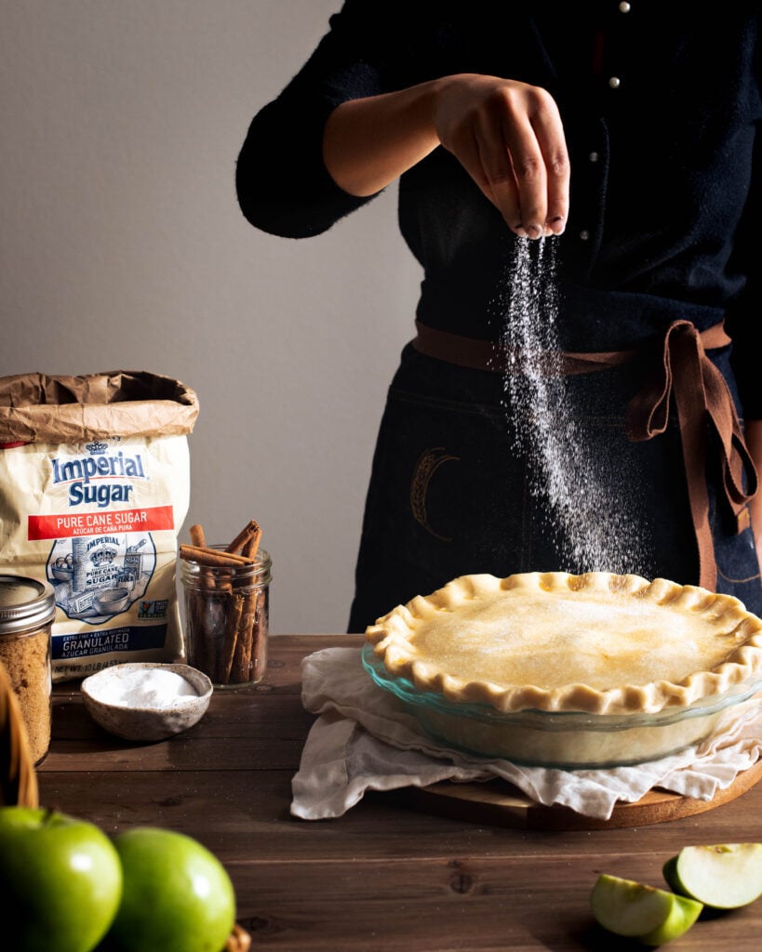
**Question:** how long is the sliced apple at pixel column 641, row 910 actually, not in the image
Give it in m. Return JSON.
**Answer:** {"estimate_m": 0.06}

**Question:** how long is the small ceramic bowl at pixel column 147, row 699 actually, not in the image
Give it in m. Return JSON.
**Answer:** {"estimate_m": 0.09}

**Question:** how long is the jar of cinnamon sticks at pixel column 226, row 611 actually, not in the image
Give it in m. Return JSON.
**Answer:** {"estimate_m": 0.12}

